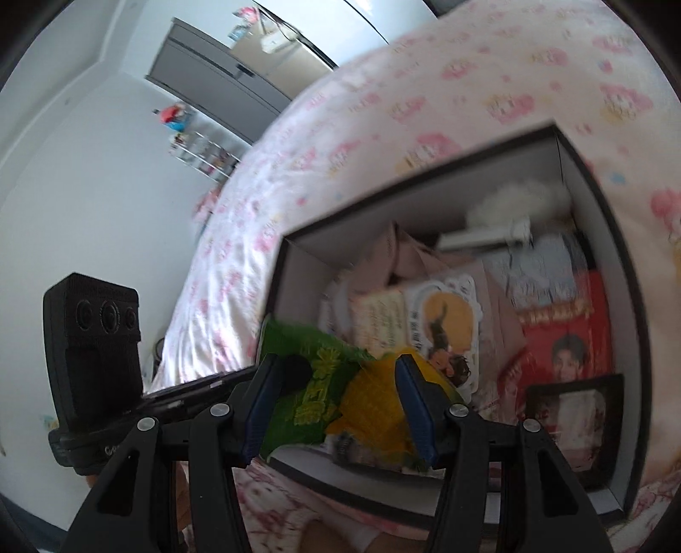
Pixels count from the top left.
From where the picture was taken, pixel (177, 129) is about one hundred ninety centimetres away.
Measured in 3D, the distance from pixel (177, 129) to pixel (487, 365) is two hundred ninety-five centimetres.
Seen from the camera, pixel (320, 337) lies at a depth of fourteen centimetres.
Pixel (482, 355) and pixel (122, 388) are twenty-three centimetres apart.
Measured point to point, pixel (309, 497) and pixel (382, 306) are twenty-five centimetres apart.
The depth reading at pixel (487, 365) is fourteen centimetres.
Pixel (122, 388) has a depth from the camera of twelve centimetres.
